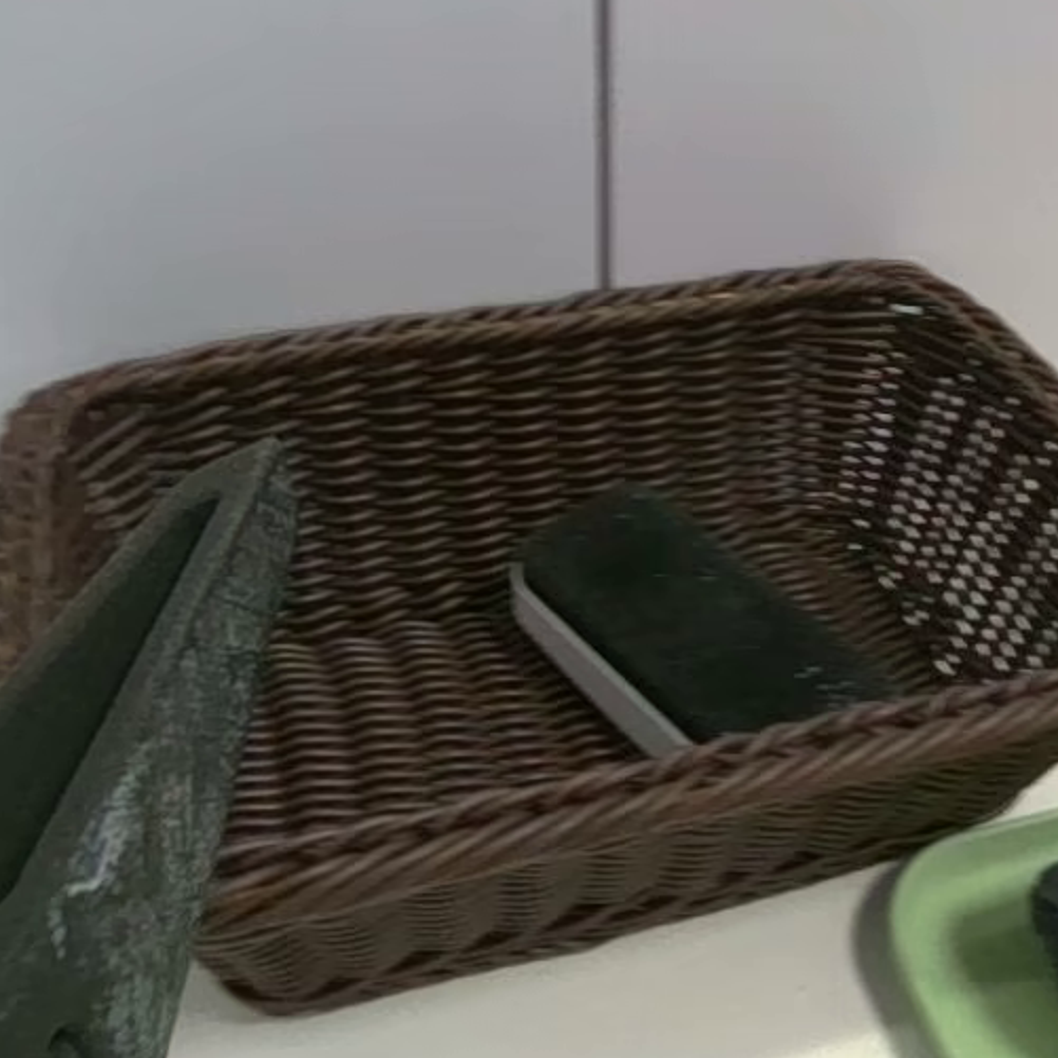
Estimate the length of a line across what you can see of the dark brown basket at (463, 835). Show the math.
Real size ≈ 18.8 cm
Edge pixels: (526, 307), (669, 920)
Size in the image = sqrt((669 - 526)^2 + (920 - 307)^2) = 629 px
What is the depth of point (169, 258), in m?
0.388
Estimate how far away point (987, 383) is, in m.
0.426
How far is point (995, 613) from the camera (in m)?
0.419
